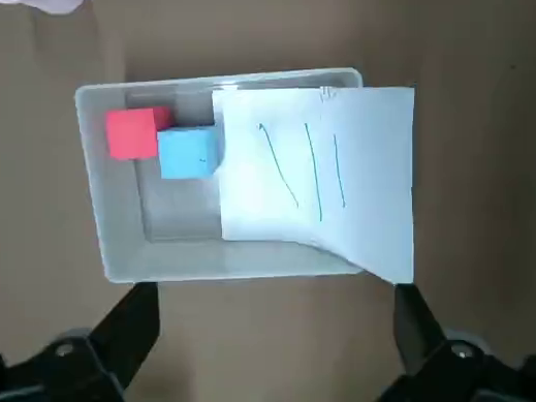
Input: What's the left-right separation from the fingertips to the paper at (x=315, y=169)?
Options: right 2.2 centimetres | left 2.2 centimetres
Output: right 2.2 centimetres
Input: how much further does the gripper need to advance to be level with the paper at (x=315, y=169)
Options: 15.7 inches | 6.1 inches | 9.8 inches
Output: 15.7 inches
